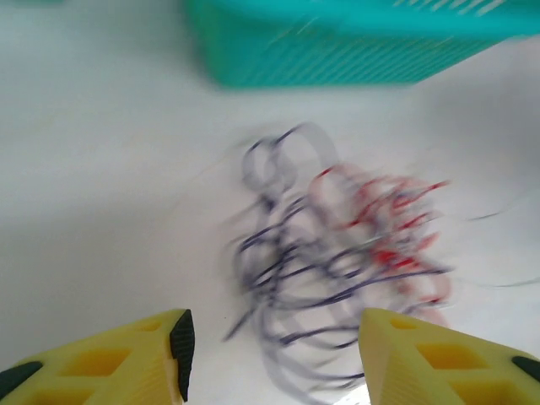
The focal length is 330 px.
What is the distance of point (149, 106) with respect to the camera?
0.693 ft

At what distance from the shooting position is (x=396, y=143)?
0.899 ft

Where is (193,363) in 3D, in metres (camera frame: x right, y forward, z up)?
(-0.040, 0.172, -0.084)

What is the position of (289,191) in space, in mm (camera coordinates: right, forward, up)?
(13, 225, 7)

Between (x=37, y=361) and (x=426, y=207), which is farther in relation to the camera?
(x=426, y=207)

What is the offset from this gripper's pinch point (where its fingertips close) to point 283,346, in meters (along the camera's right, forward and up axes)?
(0.006, 0.096, -0.048)

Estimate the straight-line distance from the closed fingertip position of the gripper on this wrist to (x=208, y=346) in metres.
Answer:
0.100

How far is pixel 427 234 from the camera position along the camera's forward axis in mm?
253

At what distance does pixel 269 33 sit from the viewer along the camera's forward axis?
0.524ft

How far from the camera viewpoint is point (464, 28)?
17.1cm

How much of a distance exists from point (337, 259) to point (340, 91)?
0.457 feet

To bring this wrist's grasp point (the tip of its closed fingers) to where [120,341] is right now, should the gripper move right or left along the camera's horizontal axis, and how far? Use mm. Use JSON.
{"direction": "left", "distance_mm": 35}

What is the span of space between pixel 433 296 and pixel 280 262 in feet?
0.388

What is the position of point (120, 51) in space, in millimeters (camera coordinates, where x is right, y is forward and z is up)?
(-99, 217, 100)

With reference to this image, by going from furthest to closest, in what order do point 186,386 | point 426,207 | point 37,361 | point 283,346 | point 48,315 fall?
1. point 426,207
2. point 283,346
3. point 48,315
4. point 186,386
5. point 37,361

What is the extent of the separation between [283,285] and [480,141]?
9.68 inches

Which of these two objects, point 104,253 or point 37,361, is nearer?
point 37,361

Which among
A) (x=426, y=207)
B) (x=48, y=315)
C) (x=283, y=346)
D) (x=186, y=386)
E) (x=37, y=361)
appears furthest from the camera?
(x=426, y=207)

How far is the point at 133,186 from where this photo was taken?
0.629 feet

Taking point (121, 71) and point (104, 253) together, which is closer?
point (104, 253)

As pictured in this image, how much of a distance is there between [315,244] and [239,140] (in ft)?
0.283

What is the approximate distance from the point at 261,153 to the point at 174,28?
0.368 feet

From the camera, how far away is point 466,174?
0.290m

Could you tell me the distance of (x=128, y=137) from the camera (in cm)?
20.0

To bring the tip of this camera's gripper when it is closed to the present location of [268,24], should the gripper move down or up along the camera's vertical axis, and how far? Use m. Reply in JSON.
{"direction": "up", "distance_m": 0.116}

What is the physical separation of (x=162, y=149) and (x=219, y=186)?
42mm

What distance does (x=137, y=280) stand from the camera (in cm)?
17.6
